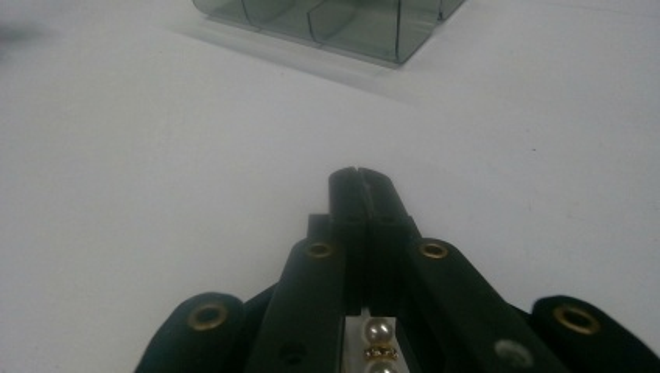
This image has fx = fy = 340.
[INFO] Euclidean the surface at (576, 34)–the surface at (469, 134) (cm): 12.0
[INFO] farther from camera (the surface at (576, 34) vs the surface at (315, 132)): surface at (576, 34)
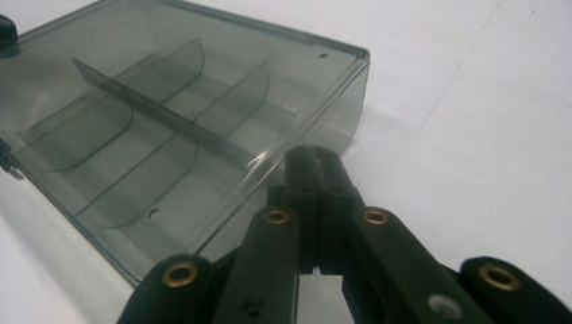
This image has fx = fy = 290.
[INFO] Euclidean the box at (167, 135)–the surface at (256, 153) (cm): 5.8
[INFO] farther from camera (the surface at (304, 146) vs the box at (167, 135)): box at (167, 135)
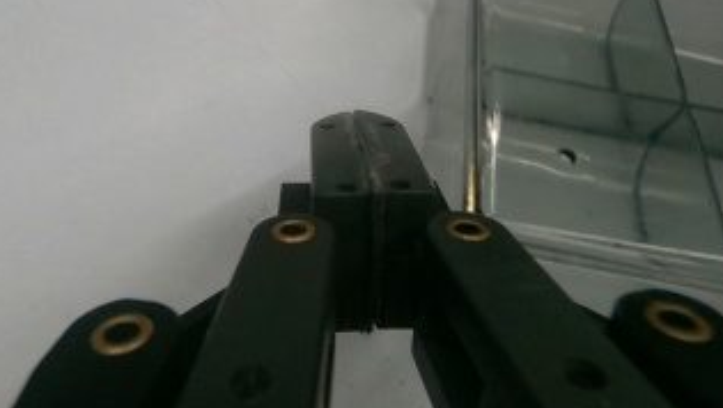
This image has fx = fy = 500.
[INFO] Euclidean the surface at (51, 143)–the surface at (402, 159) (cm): 10.2
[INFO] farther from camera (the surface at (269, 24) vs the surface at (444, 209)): surface at (269, 24)
